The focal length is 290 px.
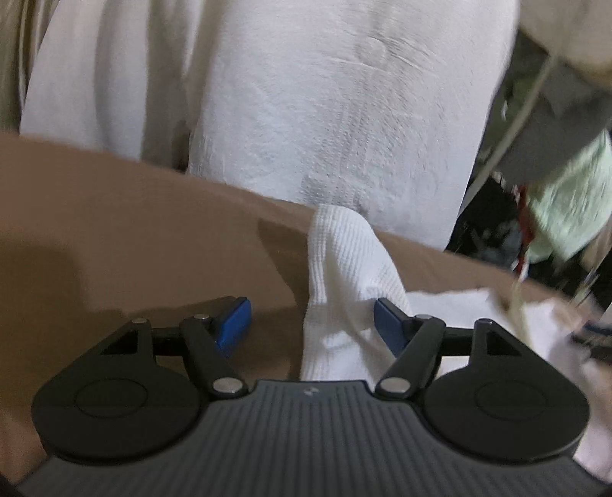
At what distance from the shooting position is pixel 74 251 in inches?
5.37

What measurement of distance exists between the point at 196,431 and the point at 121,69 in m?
0.441

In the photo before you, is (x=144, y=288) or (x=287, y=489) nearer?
(x=287, y=489)

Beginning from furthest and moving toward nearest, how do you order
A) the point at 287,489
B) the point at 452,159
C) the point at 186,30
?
the point at 452,159
the point at 186,30
the point at 287,489

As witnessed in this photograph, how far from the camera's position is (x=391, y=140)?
37.0 cm

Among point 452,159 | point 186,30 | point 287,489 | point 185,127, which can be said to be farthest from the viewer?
point 452,159

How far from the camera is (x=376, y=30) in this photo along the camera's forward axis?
0.913 ft

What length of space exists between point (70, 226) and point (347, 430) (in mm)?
201

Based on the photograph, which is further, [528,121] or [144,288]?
[528,121]

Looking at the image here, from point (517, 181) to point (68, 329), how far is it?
76.1cm

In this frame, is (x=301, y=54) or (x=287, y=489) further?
(x=301, y=54)

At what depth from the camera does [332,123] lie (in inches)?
13.43

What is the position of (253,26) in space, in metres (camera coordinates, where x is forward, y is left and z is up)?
(0.233, 0.062, 0.239)

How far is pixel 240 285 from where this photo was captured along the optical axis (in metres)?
0.173

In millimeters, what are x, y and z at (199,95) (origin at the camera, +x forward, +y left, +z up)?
(278, 128, 179)

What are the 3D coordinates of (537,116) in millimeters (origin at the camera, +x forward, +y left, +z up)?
(435, -498, 297)

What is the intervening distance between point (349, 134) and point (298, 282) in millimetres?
248

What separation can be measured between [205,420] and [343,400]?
0.100ft

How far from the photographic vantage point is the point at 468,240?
0.690 m

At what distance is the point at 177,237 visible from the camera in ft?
0.572

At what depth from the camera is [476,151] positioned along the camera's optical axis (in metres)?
0.402

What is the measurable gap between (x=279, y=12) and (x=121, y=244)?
282mm

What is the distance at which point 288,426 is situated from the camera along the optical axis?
0.051 metres
